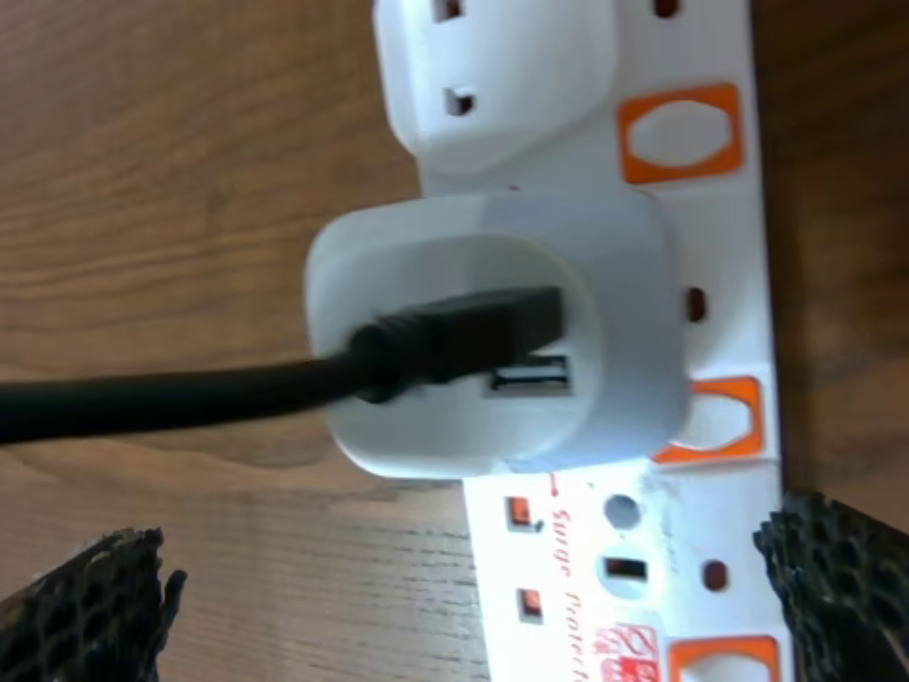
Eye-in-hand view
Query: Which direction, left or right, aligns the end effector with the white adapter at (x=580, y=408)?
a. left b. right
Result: b
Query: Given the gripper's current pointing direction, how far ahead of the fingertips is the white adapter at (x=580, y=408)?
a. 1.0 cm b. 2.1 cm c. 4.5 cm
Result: a
